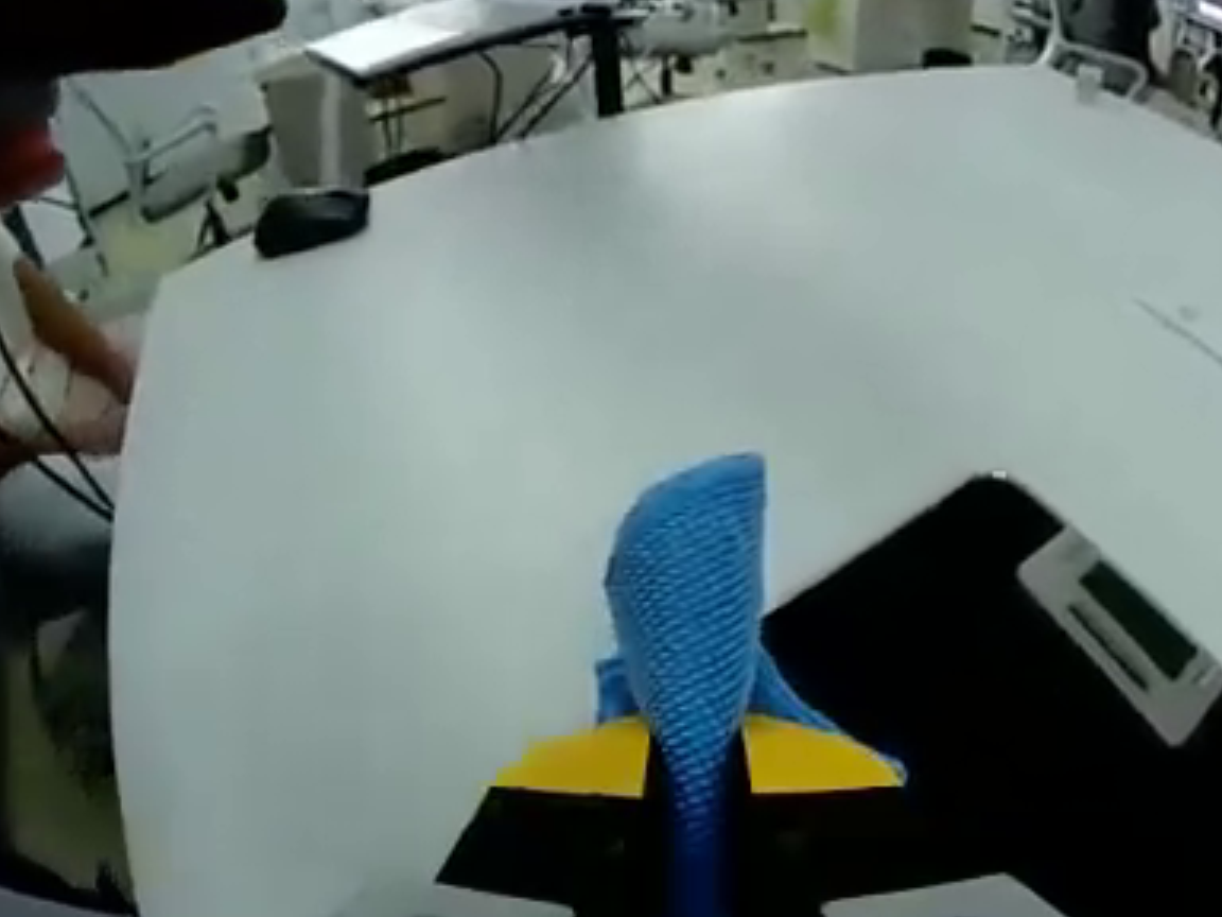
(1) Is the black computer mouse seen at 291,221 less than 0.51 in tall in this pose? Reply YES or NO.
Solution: NO.
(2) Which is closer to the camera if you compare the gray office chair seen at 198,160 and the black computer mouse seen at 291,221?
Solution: The black computer mouse.
